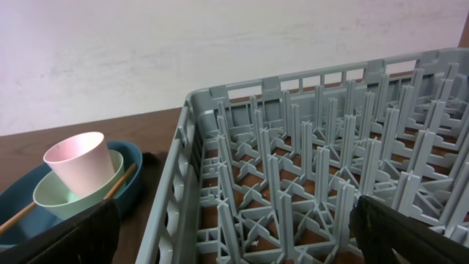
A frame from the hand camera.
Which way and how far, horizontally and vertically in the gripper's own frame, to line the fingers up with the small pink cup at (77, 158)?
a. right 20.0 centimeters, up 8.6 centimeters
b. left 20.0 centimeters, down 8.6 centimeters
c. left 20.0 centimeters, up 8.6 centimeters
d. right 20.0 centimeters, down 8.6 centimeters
b.
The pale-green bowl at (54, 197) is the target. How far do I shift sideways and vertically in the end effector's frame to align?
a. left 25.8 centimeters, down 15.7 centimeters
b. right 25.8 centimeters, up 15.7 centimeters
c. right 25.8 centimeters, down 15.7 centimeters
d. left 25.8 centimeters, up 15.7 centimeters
a.
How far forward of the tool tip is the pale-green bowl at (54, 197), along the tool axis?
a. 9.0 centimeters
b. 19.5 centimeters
b.
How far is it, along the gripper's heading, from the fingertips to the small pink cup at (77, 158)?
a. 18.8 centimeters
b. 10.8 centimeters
a.
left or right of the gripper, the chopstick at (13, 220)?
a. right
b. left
b.
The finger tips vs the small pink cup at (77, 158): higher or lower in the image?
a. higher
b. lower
b.
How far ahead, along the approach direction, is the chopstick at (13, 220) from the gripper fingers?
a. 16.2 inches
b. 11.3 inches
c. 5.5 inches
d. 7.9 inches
c.
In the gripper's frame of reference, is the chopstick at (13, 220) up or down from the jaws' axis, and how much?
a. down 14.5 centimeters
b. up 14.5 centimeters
a.
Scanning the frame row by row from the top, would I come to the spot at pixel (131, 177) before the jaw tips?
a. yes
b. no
a.
